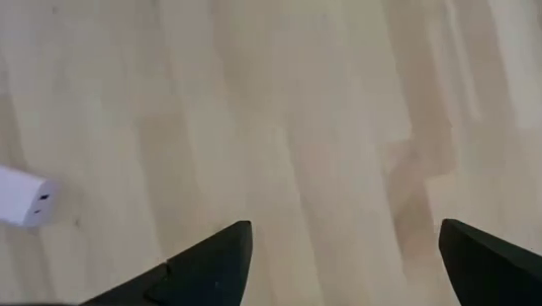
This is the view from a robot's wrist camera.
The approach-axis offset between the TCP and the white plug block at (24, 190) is 15.2 centimeters.
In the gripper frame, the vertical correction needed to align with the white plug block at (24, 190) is 4.8 centimeters down.
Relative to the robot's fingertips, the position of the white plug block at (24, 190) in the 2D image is higher.
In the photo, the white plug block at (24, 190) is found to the left of the gripper.
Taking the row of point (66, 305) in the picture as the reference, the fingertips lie above it.
